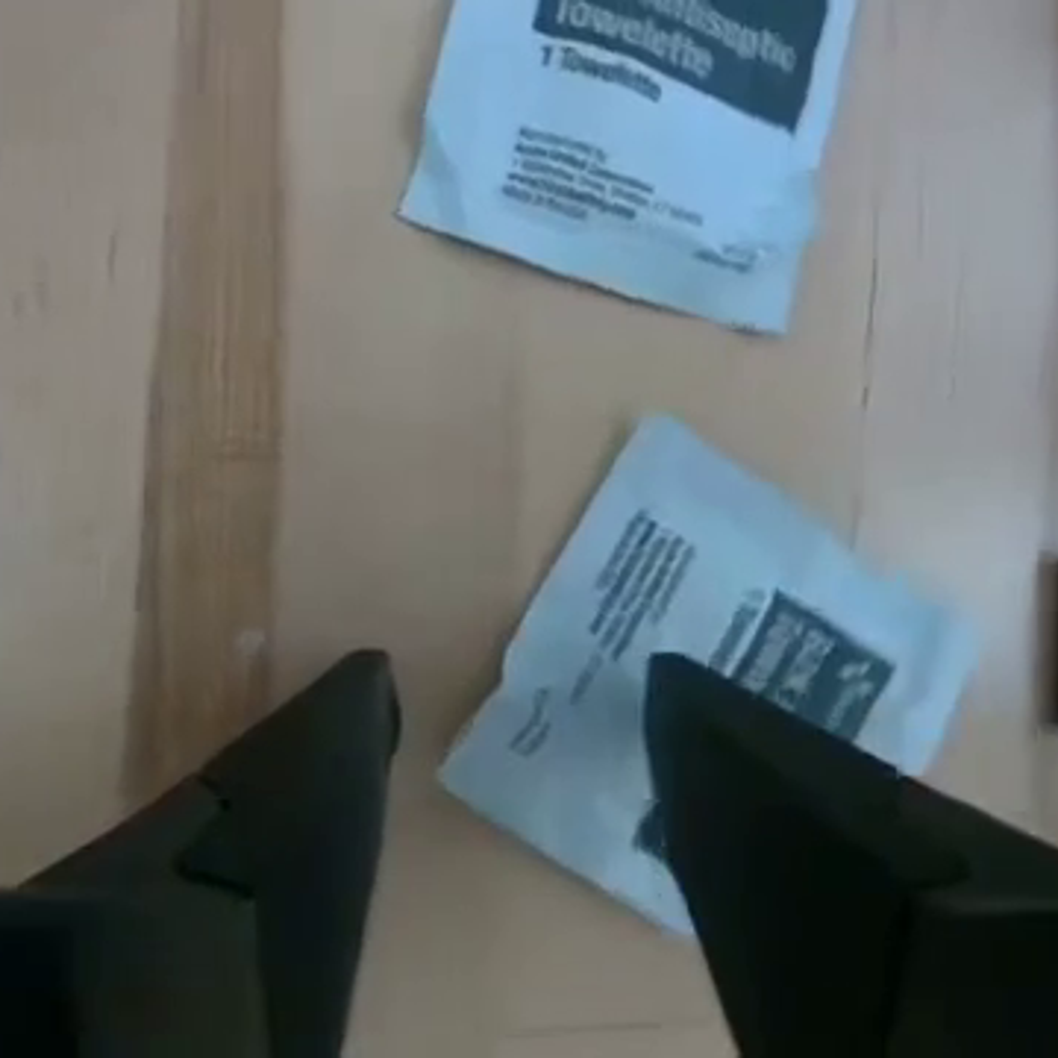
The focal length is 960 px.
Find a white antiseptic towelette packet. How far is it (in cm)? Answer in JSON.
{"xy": [624, 130], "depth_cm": 10.5}
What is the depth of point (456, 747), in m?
0.11
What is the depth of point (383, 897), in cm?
10.8
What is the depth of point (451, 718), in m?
0.11
